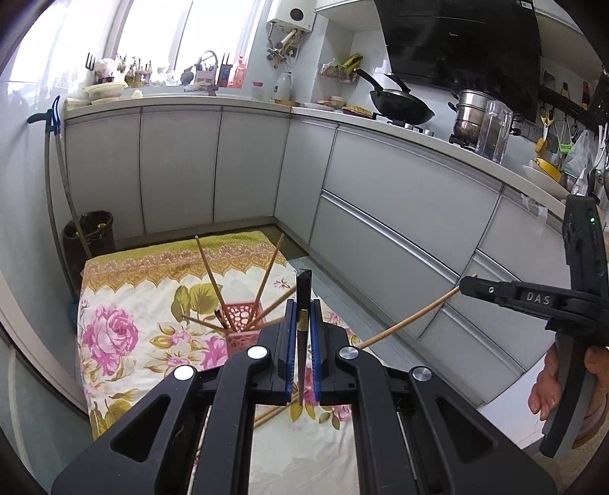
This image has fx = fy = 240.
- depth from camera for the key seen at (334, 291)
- I don't see a key.
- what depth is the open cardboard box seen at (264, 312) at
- I can't answer that: there isn't an open cardboard box in the photo.
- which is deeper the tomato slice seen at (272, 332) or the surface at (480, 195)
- This image doesn't seem to have a tomato slice in it.
